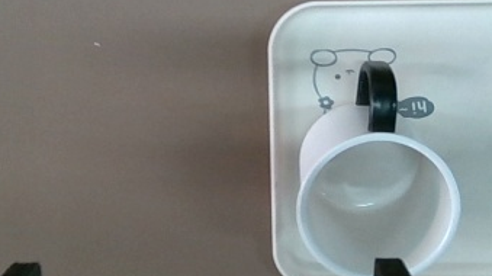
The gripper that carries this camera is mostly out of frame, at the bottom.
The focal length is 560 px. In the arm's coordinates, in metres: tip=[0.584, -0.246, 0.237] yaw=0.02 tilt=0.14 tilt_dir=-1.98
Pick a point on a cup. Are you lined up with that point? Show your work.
Cup: at (379, 195)
Where the gripper would land: (252, 72)
Offset right in the image ≈ 0.092 m
Offset up in the image ≈ -0.093 m
Image right, in the arm's axes = (cos(yaw), sin(yaw)) = (cos(0.02), sin(0.02)) = (1.000, 0.020)
Image up, in the arm's axes = (-sin(yaw), cos(yaw)) = (-0.020, 1.000)
Move = offset right × image right + offset up × image up = 0.092 × (1.000, 0.020) + (-0.093) × (-0.020, 1.000) = (0.094, -0.091) m
Target = tip + move = (0.584, -0.246) + (0.094, -0.091) = (0.678, -0.337) m
Length of the move = √(0.094² + (-0.091)²) = 0.131 m
Lined up (within 0.02 m)? 0.131 ≥ 0.02, so no
